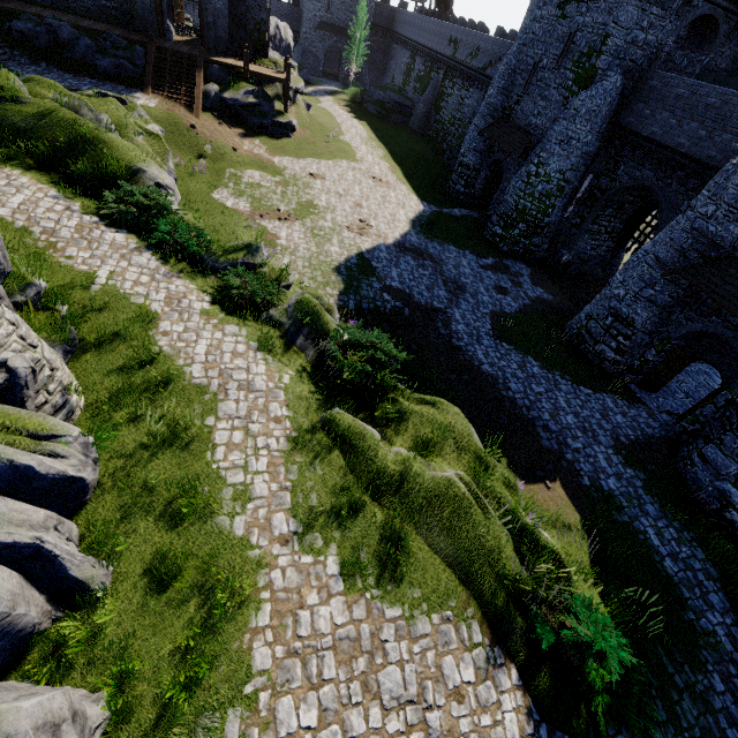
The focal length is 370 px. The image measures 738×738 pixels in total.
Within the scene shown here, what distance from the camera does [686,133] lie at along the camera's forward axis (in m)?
18.2

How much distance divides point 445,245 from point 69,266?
20.1 m

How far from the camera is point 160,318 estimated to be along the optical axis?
1007 cm

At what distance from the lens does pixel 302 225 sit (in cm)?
2055

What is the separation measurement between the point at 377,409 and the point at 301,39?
67816 mm

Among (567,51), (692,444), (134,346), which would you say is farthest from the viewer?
(567,51)

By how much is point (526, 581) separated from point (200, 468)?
22.6 feet

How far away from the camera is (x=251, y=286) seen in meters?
11.9

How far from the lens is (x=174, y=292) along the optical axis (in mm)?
10961

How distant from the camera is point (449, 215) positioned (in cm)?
2838

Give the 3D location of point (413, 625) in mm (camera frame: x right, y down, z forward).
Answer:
(793, 4585, 6594)

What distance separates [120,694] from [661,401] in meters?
21.6

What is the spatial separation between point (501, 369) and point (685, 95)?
16945 millimetres

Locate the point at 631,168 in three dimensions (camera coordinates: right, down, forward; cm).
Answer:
(1517, -1157, 2134)

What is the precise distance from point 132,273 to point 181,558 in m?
8.43

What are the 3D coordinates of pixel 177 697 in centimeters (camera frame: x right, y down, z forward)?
(-269, 460, 518)

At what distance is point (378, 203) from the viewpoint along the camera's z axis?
2562cm

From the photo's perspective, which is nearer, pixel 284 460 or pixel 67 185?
pixel 284 460

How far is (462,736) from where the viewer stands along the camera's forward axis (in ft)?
19.4

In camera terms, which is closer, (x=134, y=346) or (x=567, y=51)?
(x=134, y=346)

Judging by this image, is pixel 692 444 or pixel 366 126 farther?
pixel 366 126

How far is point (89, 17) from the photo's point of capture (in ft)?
87.0

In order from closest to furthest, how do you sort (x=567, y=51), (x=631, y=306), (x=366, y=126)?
(x=631, y=306) → (x=567, y=51) → (x=366, y=126)
